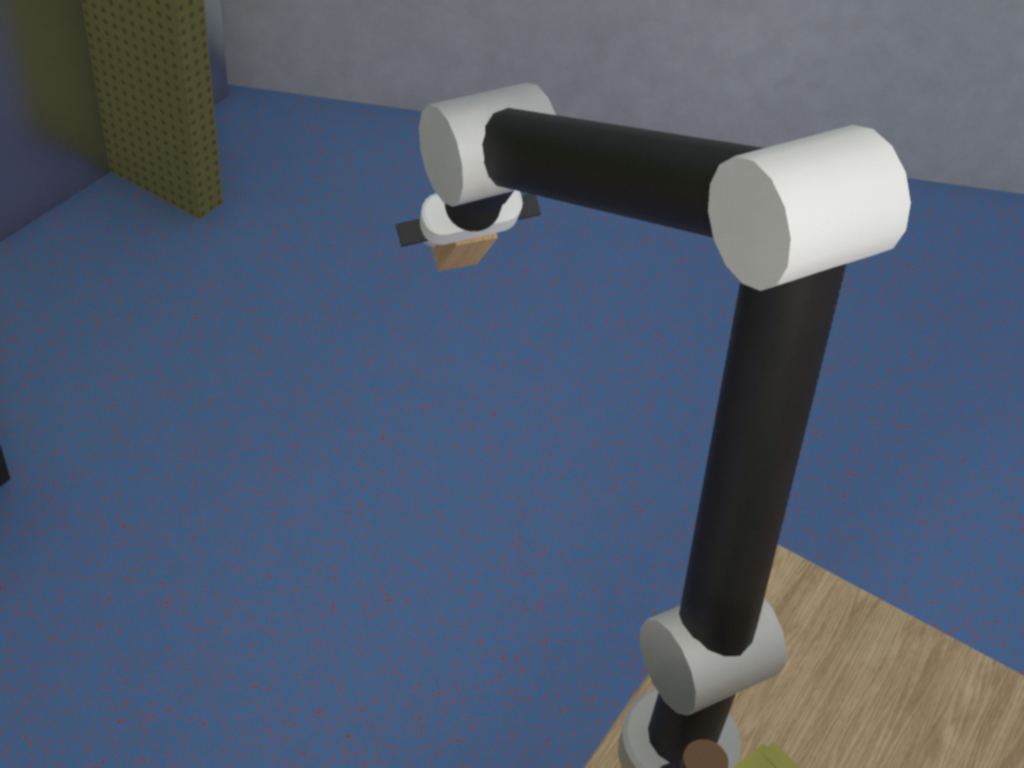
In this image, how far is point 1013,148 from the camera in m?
3.205

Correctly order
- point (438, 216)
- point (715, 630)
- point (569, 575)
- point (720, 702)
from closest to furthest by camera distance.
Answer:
point (715, 630), point (720, 702), point (438, 216), point (569, 575)

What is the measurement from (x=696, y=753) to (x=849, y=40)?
8.195 ft

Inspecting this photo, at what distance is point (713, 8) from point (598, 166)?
92.81 inches

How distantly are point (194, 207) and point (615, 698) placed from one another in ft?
4.827

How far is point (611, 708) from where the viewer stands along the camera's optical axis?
2.187 m

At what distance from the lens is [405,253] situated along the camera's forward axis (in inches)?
115.99

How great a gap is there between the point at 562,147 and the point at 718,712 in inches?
17.52

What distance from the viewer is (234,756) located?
2073mm

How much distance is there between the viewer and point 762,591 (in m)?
0.920

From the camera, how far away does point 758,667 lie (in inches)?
38.06

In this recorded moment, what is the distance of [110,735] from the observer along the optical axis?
208.1cm

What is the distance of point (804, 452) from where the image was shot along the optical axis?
2.623 m

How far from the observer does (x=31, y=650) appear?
217.5cm

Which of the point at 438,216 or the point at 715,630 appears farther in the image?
the point at 438,216

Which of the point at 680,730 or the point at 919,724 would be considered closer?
the point at 680,730

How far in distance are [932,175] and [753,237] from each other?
2.759 meters

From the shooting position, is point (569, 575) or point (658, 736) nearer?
point (658, 736)

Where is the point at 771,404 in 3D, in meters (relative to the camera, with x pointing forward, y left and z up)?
(0.794, -0.155, -0.012)

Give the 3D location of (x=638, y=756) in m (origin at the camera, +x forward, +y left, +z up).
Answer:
(1.065, -0.101, -0.299)

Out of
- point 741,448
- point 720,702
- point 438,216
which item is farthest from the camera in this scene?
point 438,216

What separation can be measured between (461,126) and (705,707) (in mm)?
456

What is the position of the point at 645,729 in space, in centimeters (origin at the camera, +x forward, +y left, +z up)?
(108.3, -10.9, -28.2)
